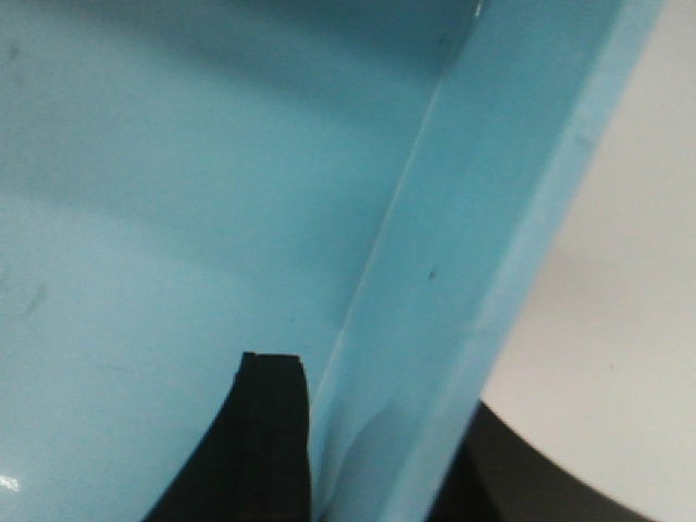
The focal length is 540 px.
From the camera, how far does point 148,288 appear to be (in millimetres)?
182

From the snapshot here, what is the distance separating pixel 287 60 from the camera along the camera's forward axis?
0.544ft

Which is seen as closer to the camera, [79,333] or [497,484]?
[497,484]

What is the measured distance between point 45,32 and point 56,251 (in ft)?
0.21

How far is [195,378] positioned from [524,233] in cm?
13.8

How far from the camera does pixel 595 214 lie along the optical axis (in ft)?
0.60

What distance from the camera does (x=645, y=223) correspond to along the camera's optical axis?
0.18m

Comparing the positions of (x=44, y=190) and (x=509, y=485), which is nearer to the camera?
(x=509, y=485)

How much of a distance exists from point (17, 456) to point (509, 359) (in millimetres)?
167

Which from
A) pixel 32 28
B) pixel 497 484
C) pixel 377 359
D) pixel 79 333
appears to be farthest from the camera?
pixel 79 333

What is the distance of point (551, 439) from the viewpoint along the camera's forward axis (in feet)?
0.65

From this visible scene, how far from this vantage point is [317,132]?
17.7cm

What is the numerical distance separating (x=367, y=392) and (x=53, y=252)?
0.362 ft

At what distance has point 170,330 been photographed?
0.19m

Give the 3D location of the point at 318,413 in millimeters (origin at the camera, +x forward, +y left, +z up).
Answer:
(166, 9, -52)

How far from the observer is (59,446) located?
0.18 metres

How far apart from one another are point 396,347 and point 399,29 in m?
0.10

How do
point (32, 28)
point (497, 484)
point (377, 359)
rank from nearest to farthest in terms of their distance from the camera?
1. point (497, 484)
2. point (377, 359)
3. point (32, 28)

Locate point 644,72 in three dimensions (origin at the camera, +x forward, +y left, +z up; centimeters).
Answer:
(17.2, -9.4, 5.4)

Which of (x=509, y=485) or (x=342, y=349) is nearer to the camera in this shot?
(x=509, y=485)

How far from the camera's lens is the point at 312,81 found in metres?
0.17

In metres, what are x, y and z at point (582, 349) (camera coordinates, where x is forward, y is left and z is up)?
(0.194, -0.084, -0.038)

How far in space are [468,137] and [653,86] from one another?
9.0 centimetres
